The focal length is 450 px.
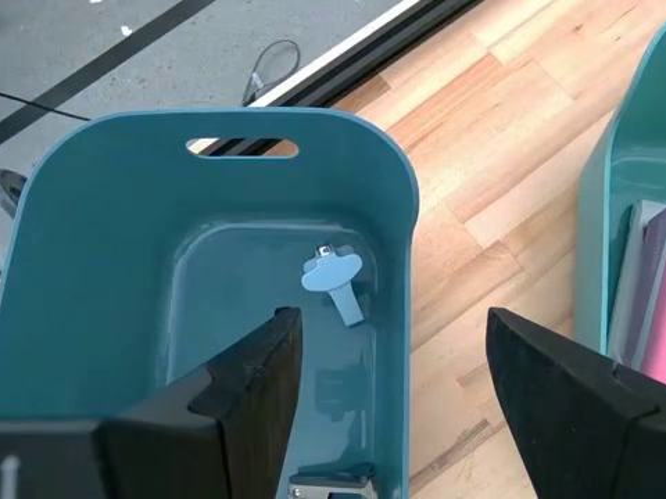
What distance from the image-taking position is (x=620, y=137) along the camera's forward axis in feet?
0.929

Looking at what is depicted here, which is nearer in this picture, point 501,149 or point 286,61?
point 501,149

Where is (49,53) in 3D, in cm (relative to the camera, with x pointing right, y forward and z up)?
(-88.7, 145.1, 61.5)

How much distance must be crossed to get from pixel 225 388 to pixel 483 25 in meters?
0.362

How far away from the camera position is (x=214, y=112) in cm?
21.3

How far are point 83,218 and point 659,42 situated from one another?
11.80 inches

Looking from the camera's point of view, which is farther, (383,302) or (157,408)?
(383,302)

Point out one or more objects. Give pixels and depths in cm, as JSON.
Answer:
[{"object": "blue rounded plastic bin", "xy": [75, 180], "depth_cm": 23.4}]

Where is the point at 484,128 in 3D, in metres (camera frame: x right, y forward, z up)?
(0.111, 0.323, 0.089)

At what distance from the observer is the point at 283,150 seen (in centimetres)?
33.8

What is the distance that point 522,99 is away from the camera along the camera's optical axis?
32.4cm

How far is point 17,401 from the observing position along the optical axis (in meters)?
0.210

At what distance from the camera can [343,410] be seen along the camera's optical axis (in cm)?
28.6

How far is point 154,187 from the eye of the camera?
0.884 ft

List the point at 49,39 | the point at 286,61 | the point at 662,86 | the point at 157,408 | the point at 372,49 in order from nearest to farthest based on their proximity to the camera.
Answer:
the point at 157,408 < the point at 662,86 < the point at 372,49 < the point at 286,61 < the point at 49,39

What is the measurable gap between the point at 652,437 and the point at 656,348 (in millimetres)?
206

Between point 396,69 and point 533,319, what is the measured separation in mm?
209

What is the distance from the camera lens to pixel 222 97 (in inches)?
52.48
